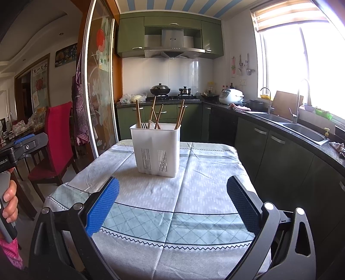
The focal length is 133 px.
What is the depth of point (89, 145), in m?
1.34
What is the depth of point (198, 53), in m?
1.73
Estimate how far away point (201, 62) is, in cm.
214.8
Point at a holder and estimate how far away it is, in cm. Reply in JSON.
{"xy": [156, 148], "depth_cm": 37.6}
